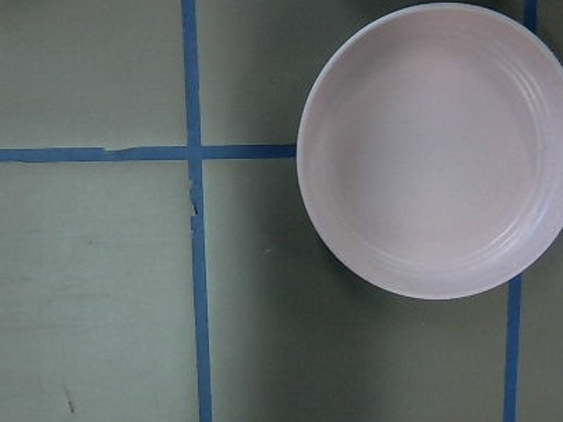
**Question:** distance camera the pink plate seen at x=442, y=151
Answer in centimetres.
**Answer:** 47.1 cm.

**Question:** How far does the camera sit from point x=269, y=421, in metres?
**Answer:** 0.509 m.

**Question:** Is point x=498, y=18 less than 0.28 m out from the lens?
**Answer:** No.

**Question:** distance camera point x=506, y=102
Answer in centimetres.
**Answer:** 46.5 cm.

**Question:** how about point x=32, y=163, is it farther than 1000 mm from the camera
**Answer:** No.

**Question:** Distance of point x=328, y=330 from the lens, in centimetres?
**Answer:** 49.9 cm.

